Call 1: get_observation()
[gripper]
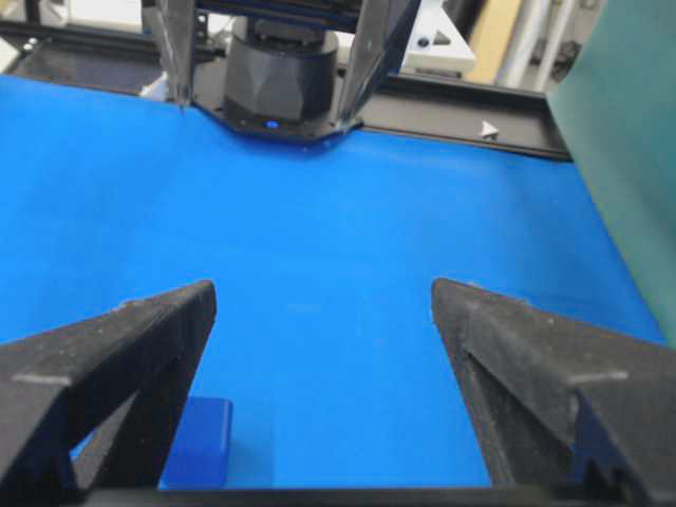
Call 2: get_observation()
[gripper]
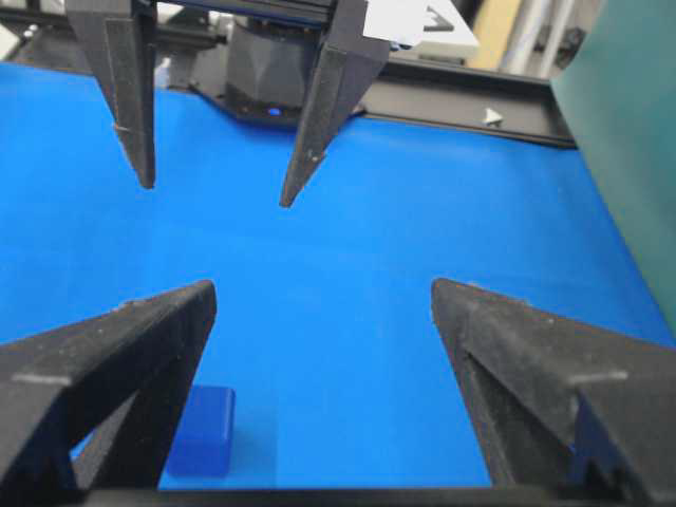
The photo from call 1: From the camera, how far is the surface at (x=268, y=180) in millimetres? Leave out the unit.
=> 697
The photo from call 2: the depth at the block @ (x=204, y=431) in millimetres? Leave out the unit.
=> 390
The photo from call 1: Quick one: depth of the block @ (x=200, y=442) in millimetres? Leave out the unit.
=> 391
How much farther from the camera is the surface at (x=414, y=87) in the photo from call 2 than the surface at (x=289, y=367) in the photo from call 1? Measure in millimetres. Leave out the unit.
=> 368
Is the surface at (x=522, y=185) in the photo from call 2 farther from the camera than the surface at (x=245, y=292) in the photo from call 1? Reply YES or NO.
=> YES
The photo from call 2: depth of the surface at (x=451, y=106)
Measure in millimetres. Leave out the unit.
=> 857
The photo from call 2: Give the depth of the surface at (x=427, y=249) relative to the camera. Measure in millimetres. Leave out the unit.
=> 638
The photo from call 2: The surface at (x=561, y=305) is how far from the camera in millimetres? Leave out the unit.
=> 613
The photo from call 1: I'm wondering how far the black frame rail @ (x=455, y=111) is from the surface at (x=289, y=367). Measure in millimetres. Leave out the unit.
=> 502
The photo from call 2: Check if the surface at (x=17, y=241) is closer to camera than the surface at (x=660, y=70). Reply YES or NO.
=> YES
